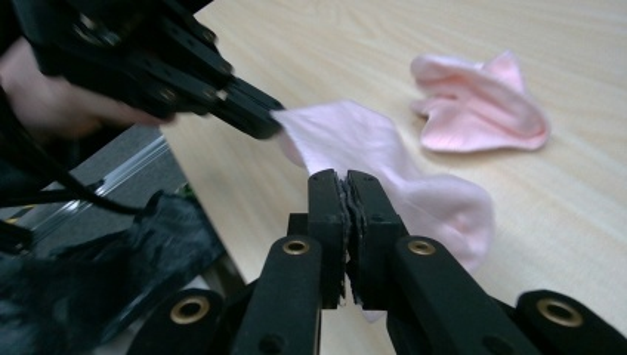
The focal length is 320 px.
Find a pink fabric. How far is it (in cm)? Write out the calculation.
Pixel: (482, 113)
Edges: (479, 65), (481, 150)
Span in the image = √((481 - 479)² + (150 - 65)²) = 85 px
Actual span ≈ 5.8 cm
Distance = focal length × actual span / span in the image = 320 × 5.8 / 85 = 21.8 cm
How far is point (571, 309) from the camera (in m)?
0.056
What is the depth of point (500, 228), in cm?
20.1
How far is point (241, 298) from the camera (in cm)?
6.5
